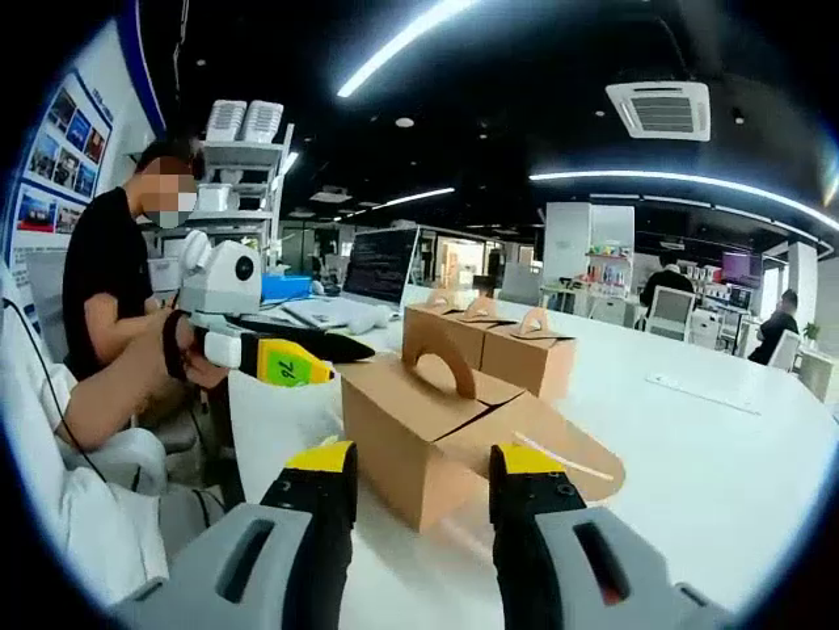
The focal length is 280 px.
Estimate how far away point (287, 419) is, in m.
0.254
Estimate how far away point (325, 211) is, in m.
5.465
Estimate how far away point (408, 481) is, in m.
0.144
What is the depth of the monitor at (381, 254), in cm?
88.8
